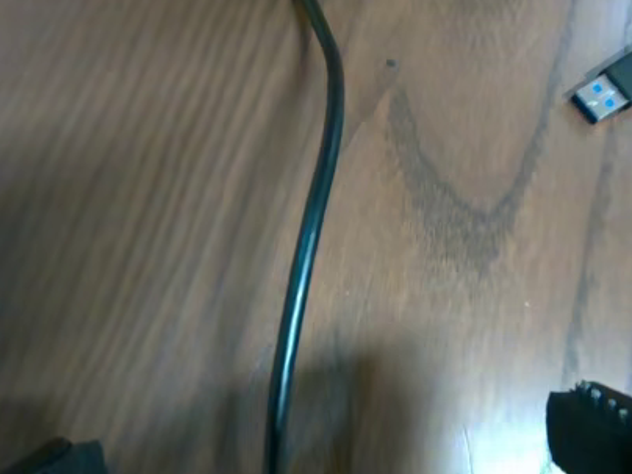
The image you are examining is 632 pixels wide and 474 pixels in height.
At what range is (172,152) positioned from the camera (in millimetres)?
153

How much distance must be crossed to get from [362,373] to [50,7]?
15.3cm

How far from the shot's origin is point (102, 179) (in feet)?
0.49

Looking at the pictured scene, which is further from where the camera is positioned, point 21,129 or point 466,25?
point 466,25

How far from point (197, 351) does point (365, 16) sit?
0.400 ft

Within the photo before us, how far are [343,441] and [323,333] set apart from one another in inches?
1.11

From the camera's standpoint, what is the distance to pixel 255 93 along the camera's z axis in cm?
16.2

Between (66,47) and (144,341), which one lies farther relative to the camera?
(66,47)

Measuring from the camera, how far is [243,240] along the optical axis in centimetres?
14.5

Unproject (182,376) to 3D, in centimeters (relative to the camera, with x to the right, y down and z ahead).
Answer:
(-3.5, 3.6, 13.2)

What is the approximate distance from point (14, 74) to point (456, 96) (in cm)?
13.9

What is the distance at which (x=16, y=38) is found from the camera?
164mm

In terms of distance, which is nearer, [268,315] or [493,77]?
[268,315]

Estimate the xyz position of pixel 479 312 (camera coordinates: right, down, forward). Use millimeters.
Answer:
(46, 21, 142)

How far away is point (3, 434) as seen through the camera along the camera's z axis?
12.6 cm

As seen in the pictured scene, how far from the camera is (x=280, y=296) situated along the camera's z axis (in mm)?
141

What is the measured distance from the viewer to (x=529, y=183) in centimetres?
15.6
